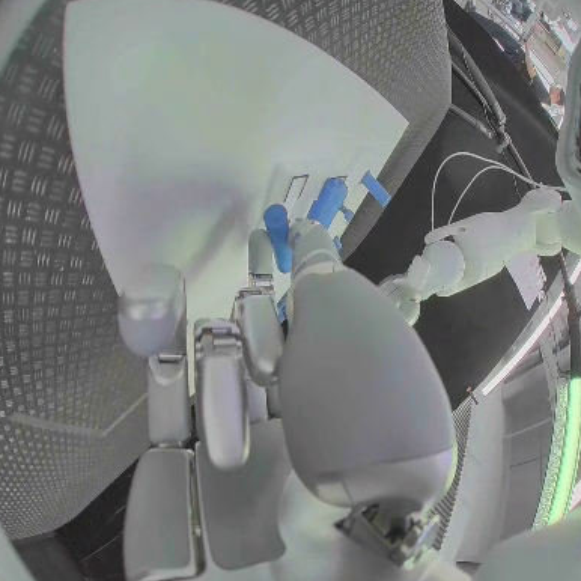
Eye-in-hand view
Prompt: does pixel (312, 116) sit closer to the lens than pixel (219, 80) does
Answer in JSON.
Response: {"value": false}

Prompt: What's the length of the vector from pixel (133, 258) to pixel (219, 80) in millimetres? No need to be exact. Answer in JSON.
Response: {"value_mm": 77}

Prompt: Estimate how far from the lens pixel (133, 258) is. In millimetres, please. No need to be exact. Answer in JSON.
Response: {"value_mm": 85}

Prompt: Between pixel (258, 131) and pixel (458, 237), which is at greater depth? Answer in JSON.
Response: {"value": "pixel (458, 237)"}

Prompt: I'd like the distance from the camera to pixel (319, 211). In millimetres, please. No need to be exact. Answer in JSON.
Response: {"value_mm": 167}

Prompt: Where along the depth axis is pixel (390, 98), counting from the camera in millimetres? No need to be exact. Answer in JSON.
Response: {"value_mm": 170}

